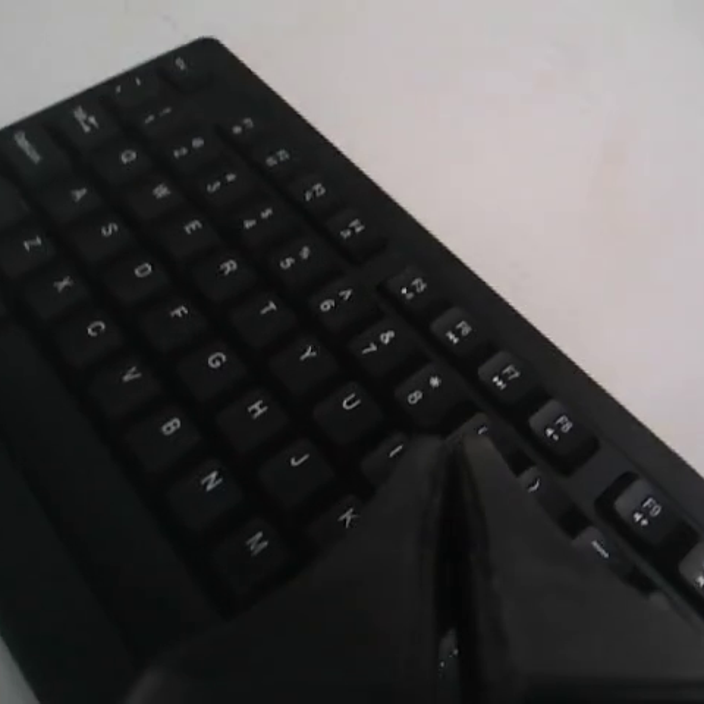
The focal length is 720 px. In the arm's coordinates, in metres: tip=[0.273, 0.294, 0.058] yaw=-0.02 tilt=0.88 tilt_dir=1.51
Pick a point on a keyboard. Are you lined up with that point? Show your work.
Keyboard: at (191, 338)
Going straight down, the gripper lands at: (429, 582)
Gap right in the picture ≈ -0.064 m
Gap up in the picture ≈ 0.063 m
Picture right, in the arm's axes = (cos(yaw), sin(yaw)) = (cos(-0.02), sin(-0.02)) = (1.000, -0.020)
Picture up, in the arm's axes = (-sin(yaw), cos(yaw)) = (0.020, 1.000)
Move = gap right × picture right + gap up × picture up = -0.064 × (1.000, -0.020) + 0.063 × (0.020, 1.000) = (-0.063, 0.064) m
Goal = tip + move = (0.273, 0.294) + (-0.063, 0.064) = (0.210, 0.358) m
Length of the move = √((-0.063)² + 0.064²) = 0.090 m
Lined up (within 0.02 m)? 0.090 ≥ 0.02, so no
